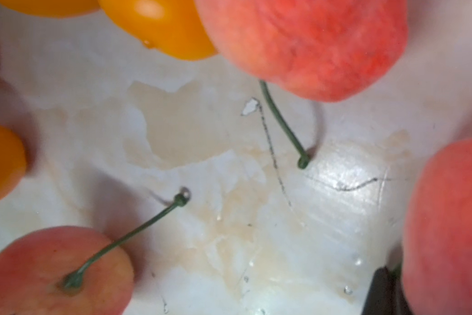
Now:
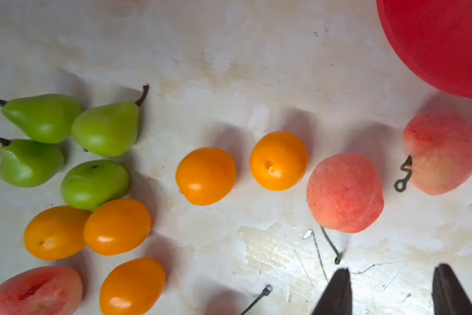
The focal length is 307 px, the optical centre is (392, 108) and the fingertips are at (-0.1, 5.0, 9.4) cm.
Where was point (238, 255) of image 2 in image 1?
[134, 134]
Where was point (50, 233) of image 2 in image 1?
out of view
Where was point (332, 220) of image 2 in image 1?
[247, 39]
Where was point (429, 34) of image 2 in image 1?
out of view
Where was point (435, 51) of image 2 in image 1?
out of view
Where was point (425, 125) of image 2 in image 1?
out of view
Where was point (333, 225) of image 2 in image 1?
[255, 58]
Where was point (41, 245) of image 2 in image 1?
out of view
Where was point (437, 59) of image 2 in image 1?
out of view
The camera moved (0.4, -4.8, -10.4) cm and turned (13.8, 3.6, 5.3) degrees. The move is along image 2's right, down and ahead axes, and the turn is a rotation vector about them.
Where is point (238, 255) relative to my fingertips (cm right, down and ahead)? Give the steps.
Same point in image 1: (134, 134)
Lens distortion: small
With the camera's turn undone = (134, 134) rotated by (-13.8, -3.6, -5.3) degrees = (88, 244)
Disparity in x = 88 − 238 = -150 px
Pixels from centre = 88 − 392 = -304 px
Depth = (focal length × move right − pixels from centre × move ahead) / disparity = (307 × 0.4 − (-304) × (-10.4)) / (-150) = (122.8 − 3161.6) / (-150) = -3038.8 / (-150) = 20.3 cm
Right of the camera ≈ -10.2 cm
Down from the camera ≈ 9.1 cm
From the fingertips = (right, down, depth) − fingertips = (-10.2, 9.1, 20.3) − (-0.1, 5.0, 9.4) = (-10.1, 4.1, 10.9) cm
Between the fingers? no
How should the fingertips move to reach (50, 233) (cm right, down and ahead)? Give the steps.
Same point in image 1: out of view, so can't triangulate
Depth by eye ≈ 19.4 cm
Right of the camera ≈ -21.7 cm
Down from the camera ≈ 7.5 cm
From the fingertips = (right, down, depth) − fingertips = (-21.7, 7.5, 19.4) − (-0.1, 5.0, 9.4) = (-21.6, 2.5, 10.0) cm
Between the fingers? no
